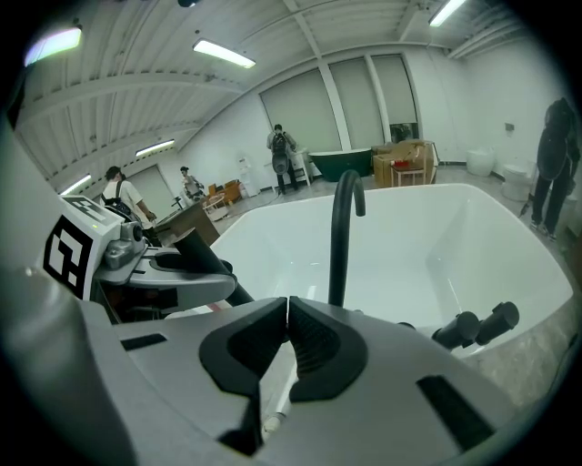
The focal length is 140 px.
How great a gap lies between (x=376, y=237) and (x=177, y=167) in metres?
6.502

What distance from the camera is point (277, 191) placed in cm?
344.7

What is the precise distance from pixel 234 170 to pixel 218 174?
0.721 m

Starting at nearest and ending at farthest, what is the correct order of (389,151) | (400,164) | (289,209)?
(289,209)
(400,164)
(389,151)

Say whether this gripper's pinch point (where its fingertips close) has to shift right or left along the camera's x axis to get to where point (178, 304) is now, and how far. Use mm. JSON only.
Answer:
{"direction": "left", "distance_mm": 110}

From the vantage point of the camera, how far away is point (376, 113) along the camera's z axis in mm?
2114

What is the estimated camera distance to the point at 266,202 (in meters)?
3.045

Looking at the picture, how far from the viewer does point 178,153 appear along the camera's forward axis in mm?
4079

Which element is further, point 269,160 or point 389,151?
point 269,160

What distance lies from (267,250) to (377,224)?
0.742 meters

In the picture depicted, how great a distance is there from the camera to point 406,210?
1.977 feet

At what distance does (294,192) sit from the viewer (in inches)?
117.57

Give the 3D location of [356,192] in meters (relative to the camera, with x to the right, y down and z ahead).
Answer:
(0.142, -0.082, 0.273)

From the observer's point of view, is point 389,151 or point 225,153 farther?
point 225,153

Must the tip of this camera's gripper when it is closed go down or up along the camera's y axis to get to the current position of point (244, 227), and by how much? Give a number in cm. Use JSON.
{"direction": "up", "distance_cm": 7.0}

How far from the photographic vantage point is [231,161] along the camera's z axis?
12.565 ft

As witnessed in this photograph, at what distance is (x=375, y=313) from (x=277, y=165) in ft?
9.803

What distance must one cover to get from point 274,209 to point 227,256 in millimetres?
415

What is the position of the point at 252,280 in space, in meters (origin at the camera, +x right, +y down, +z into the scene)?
(-0.250, 0.327, 0.845)

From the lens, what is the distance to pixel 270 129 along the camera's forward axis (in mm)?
3015

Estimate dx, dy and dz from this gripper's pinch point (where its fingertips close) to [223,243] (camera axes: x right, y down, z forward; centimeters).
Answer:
(-39.9, 2.5, 66.7)

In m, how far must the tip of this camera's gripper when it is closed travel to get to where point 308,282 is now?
0.864

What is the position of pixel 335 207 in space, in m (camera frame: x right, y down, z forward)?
(0.057, -0.029, 0.171)

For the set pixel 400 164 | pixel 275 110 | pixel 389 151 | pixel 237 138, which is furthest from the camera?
pixel 237 138

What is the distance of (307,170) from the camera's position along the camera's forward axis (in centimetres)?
306.3

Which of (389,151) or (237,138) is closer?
(389,151)

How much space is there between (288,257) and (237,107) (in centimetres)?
413.3
